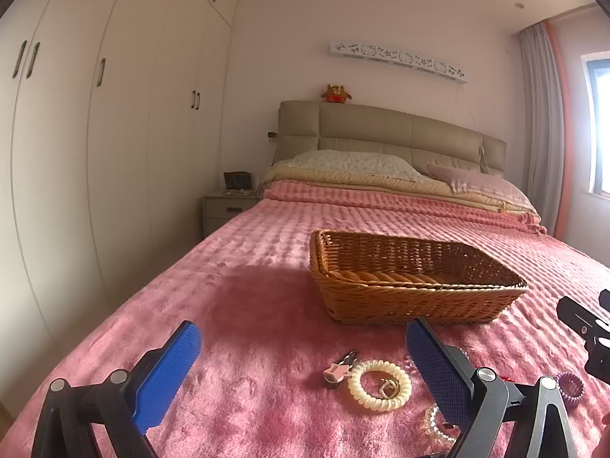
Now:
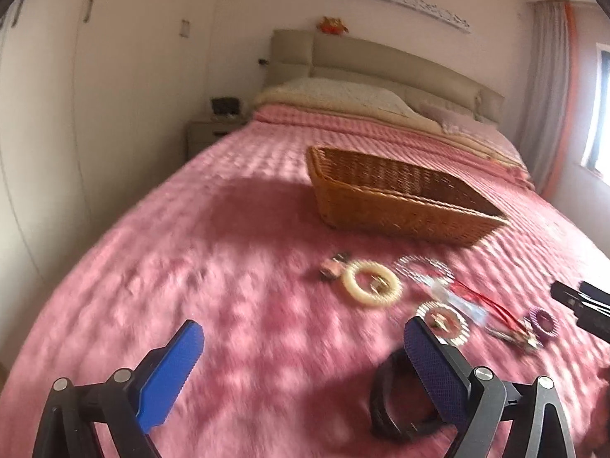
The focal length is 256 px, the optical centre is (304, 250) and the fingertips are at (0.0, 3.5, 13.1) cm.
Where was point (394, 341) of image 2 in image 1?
[401, 447]
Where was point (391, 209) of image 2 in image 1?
[400, 300]
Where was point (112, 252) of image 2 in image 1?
[111, 341]
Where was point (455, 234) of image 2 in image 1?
[471, 313]
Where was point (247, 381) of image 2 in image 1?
out of view
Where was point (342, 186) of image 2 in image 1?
[346, 282]
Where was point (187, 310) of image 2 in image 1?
[182, 416]
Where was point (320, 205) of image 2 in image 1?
[325, 299]
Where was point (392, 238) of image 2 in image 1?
[403, 327]
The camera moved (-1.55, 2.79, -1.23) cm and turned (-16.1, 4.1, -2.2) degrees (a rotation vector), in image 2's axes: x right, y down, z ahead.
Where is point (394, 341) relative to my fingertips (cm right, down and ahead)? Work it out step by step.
Match in image 1: (401, 447)
Lens distortion: too large to triangulate
Estimated depth ≈ 17.6 cm
Right of the camera ≈ 6.7 cm
Down from the camera ≈ 6.8 cm
Offset = (right, down, depth) - fingertips = (6.7, 6.8, 17.6) - (0.0, 3.5, 13.1) = (6.7, 3.3, 4.5) cm
Would the fingertips close on that exact spot? no
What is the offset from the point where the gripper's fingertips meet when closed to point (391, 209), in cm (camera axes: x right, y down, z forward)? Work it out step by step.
Match in image 1: (400, 300)
Lens distortion: too large to triangulate
Estimated depth ≈ 25.7 cm
Right of the camera ≈ 9.2 cm
Down from the camera ≈ -4.3 cm
Offset = (right, down, depth) - fingertips = (9.2, -4.3, 25.7) - (0.0, 3.5, 13.1) = (9.2, -7.8, 12.6) cm
Would the fingertips close on that exact spot? no
